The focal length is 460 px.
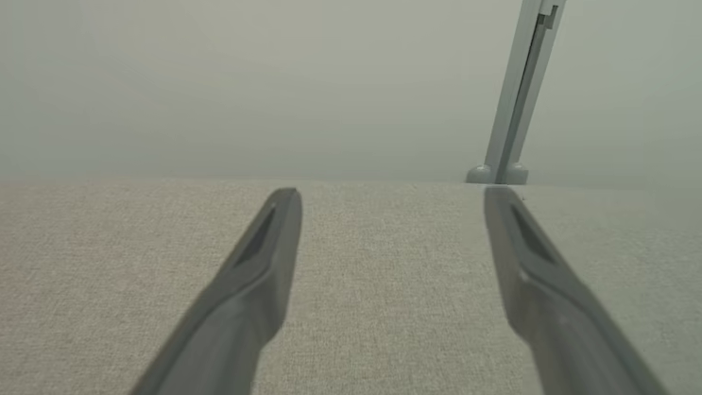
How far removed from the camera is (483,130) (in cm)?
73.0

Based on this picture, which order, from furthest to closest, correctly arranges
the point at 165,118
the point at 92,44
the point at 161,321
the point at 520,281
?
the point at 165,118
the point at 92,44
the point at 161,321
the point at 520,281

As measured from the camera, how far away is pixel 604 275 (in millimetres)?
329

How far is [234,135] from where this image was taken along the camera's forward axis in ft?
2.316

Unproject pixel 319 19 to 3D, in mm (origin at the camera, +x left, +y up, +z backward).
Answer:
(41, 241, -623)

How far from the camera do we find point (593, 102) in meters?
0.720

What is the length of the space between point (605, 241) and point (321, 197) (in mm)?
244

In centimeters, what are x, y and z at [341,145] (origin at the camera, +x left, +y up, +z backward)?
(1.2, 8.2, -72.6)

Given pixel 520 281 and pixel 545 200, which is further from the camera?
pixel 545 200

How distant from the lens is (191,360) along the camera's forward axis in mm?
68

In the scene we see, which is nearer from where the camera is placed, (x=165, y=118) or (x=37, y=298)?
(x=37, y=298)

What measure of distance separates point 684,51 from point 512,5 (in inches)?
12.26

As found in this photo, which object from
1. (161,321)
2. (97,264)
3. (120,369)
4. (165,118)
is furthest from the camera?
(165,118)

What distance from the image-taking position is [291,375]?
251mm

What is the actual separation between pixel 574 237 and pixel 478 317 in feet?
0.467

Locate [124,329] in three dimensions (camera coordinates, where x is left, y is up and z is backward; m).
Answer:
(0.124, -0.072, -0.275)

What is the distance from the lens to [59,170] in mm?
715

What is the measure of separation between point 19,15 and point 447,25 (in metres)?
0.549

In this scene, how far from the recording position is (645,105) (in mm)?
723

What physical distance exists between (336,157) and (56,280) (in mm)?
472

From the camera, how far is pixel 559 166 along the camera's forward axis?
78.7 centimetres

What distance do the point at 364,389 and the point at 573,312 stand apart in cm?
19.4

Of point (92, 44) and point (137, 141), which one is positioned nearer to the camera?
point (92, 44)
